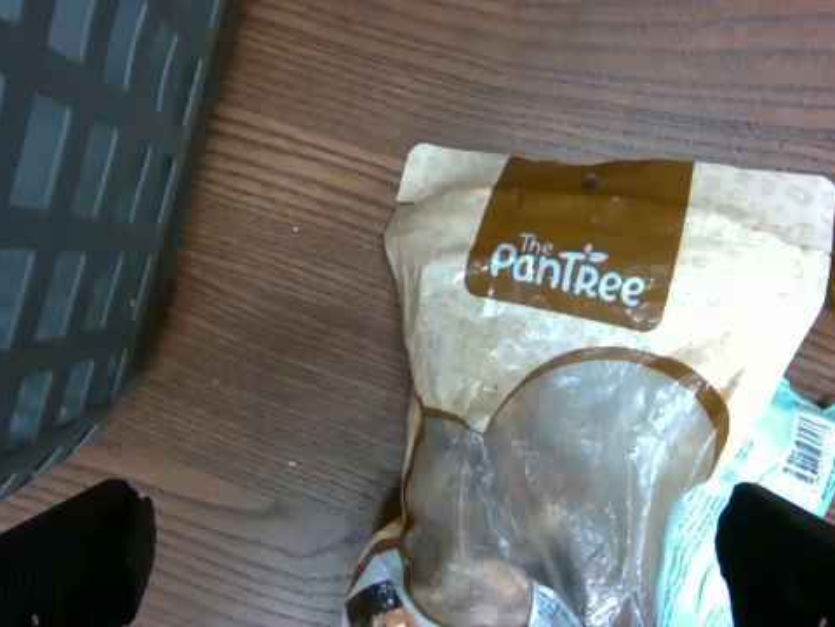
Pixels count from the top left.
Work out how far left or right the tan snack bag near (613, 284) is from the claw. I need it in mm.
68 right
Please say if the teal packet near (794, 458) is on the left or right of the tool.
right
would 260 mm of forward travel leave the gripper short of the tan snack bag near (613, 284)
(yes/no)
no
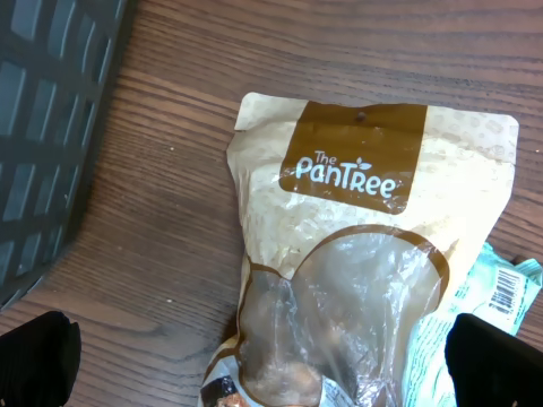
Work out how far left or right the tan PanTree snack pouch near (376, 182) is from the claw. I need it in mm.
67 right
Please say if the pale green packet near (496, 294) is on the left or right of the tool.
right
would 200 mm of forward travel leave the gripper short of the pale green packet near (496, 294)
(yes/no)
no
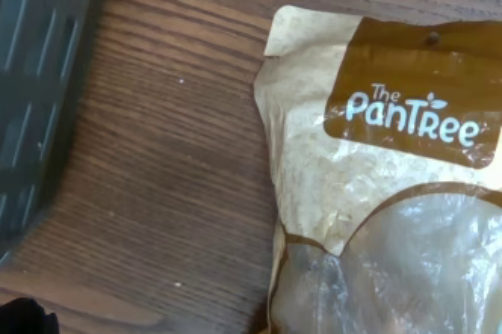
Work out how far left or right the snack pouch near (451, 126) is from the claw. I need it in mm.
66 right
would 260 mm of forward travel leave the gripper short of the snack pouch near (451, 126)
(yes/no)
no
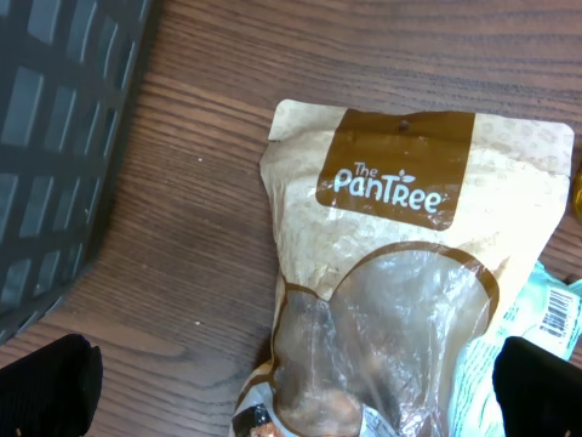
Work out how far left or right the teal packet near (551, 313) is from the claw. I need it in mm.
148 right
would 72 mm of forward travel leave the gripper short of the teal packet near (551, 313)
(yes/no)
yes
